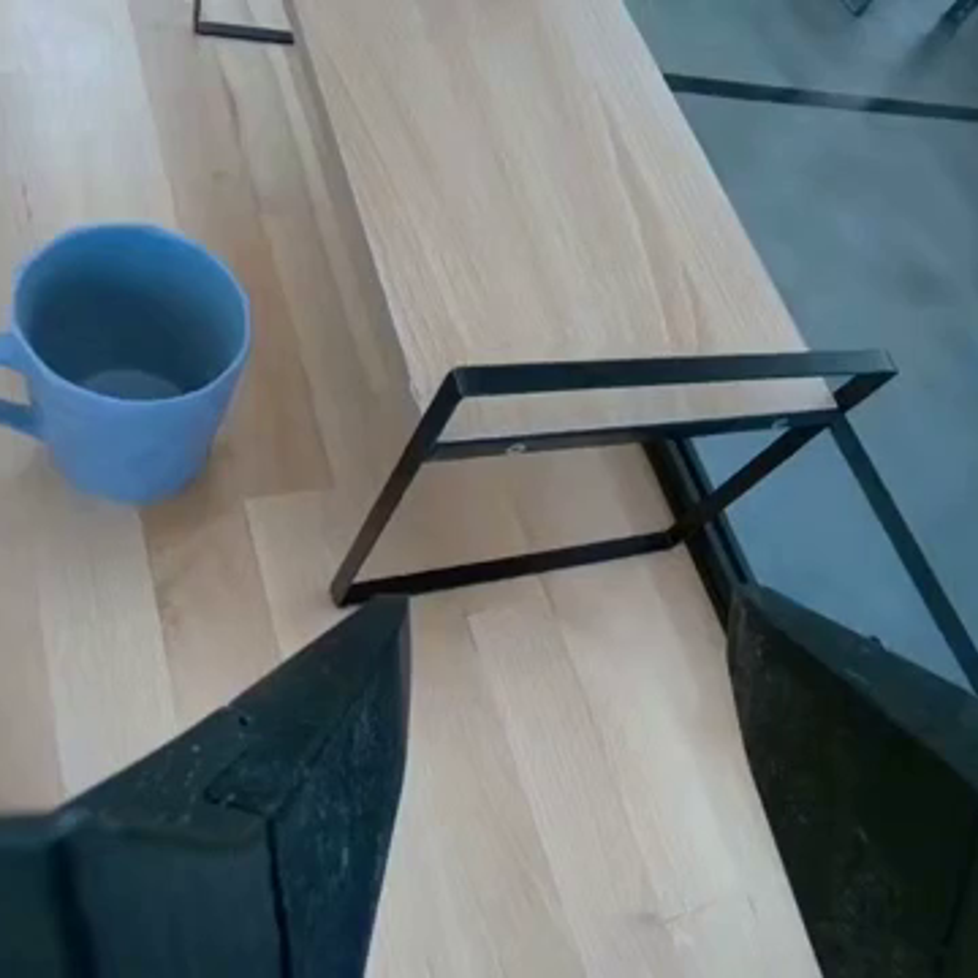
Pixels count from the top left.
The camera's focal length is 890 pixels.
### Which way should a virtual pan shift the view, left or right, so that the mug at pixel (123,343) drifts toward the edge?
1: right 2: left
1

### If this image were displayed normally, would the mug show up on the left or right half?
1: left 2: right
1

